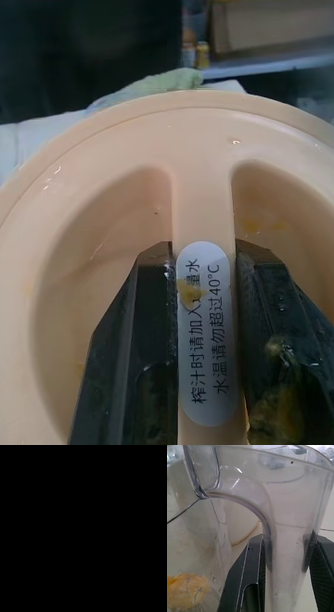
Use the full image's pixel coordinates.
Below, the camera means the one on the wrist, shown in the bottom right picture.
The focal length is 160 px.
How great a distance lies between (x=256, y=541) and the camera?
7.8cm

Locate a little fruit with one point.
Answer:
(179, 587)

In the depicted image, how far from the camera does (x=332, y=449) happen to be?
17.74 inches

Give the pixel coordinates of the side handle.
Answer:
[288, 554]

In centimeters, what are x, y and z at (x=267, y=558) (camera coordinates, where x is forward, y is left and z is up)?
(8.3, -0.9, -1.6)

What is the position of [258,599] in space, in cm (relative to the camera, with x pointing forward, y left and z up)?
(6.3, -0.3, -2.8)

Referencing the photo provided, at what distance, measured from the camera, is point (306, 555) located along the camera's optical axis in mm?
79

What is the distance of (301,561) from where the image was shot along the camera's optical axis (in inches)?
3.16

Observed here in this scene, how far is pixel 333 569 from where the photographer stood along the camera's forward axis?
2.40 inches

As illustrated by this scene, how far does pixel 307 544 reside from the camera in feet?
0.252

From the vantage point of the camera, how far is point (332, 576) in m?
0.059

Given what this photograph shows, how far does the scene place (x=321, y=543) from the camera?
73 millimetres
